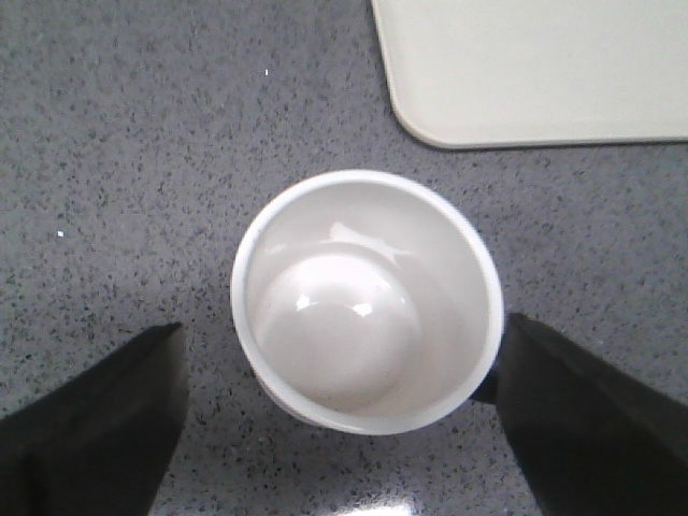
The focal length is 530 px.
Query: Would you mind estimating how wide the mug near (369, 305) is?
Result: 9.4 cm
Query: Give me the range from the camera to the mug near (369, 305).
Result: 26.7 cm
